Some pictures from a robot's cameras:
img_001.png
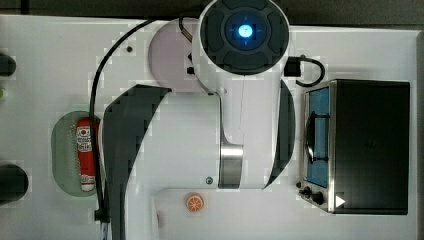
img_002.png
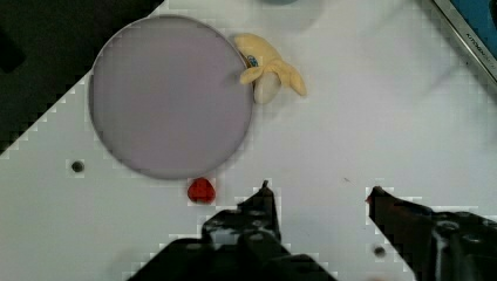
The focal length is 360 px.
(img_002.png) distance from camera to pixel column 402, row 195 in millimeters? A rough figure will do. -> about 558 mm
